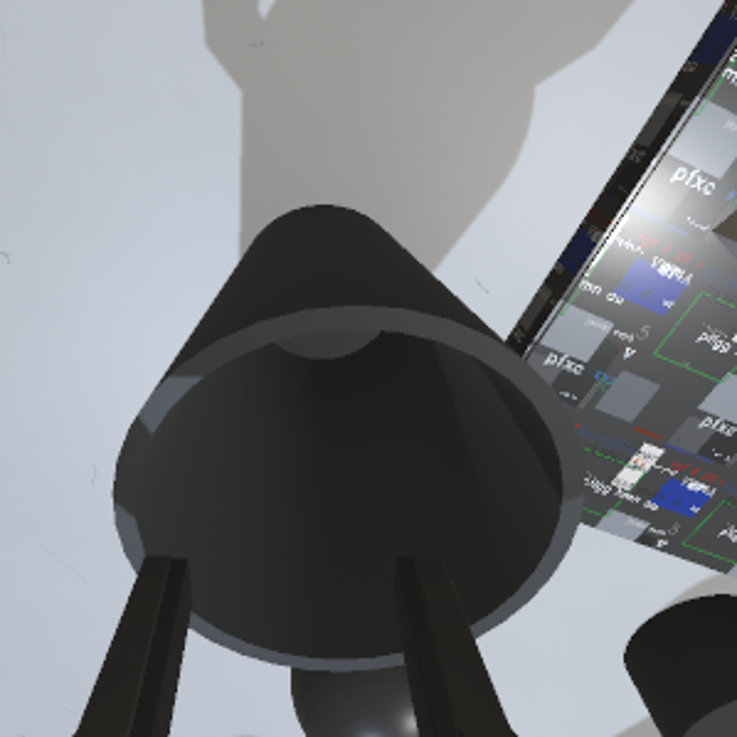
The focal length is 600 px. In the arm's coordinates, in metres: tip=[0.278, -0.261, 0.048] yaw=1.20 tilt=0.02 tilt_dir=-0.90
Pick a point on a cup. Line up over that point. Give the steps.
Cup: at (346, 452)
Going straight down, the gripper lands at: (294, 330)
Error right in the picture ≈ 0.011 m
Error up in the picture ≈ -0.013 m
Picture right, in the arm's axes = (cos(yaw), sin(yaw)) = (cos(1.20), sin(1.20)) = (0.362, 0.932)
Picture up, in the arm's axes = (-sin(yaw), cos(yaw)) = (-0.932, 0.362)
Move = error right × picture right + error up × picture up = 0.011 × (0.362, 0.932) + (-0.013) × (-0.932, 0.362) = (0.016, 0.006) m
Goal = tip + move = (0.278, -0.261) + (0.016, 0.006) = (0.294, -0.255) m
Distance to move = √(0.016² + 0.006²) = 0.017 m
Lined up to begin with (within 0.02 m)? 0.017 < 0.02, so yes
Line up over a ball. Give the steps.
Ball: at (361, 720)
Going straight down, the gripper lands at: (294, 330)
Error right in the picture ≈ 0.018 m
Error up in the picture ≈ -0.101 m
Picture right, in the arm's axes = (cos(yaw), sin(yaw)) = (cos(1.20), sin(1.20)) = (0.362, 0.932)
Picture up, in the arm's axes = (-sin(yaw), cos(yaw)) = (-0.932, 0.362)
Move = error right × picture right + error up × picture up = 0.018 × (0.362, 0.932) + (-0.101) × (-0.932, 0.362) = (0.101, -0.020) m
Goal = tip + move = (0.278, -0.261) + (0.101, -0.020) = (0.379, -0.281) m
Distance to move = √(0.101² + (-0.020)²) = 0.103 m
Lined up to begin with (within 0.02 m)? 0.103 ≥ 0.02, so no
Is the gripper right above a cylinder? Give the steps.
Cylinder: at (735, 693)
Going straight down, the gripper lands at: (294, 330)
Error right in the picture ≈ 0.140 m
Error up in the picture ≈ -0.114 m
Picture right, in the arm's axes = (cos(yaw), sin(yaw)) = (cos(1.20), sin(1.20)) = (0.362, 0.932)
Picture up, in the arm's axes = (-sin(yaw), cos(yaw)) = (-0.932, 0.362)
Move = error right × picture right + error up × picture up = 0.140 × (0.362, 0.932) + (-0.114) × (-0.932, 0.362) = (0.157, 0.089) m
Goal = tip + move = (0.278, -0.261) + (0.157, 0.089) = (0.435, -0.172) m
Distance to move = √(0.157² + 0.089²) = 0.180 m
Lined up (within 0.02 m)? 0.180 ≥ 0.02, so no
